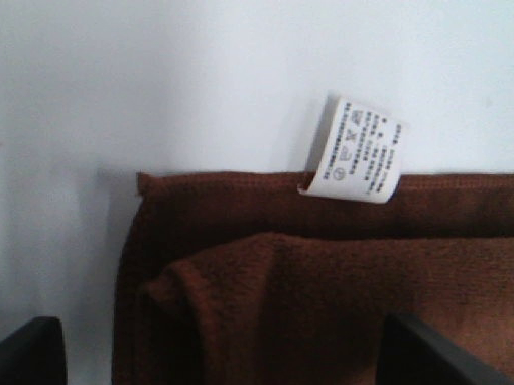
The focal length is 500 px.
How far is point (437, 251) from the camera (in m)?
0.147
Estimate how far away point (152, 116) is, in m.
0.139
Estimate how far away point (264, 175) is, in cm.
15.3
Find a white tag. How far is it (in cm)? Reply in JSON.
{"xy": [355, 151], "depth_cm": 16.2}
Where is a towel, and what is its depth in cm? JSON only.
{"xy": [325, 334], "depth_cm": 12.6}
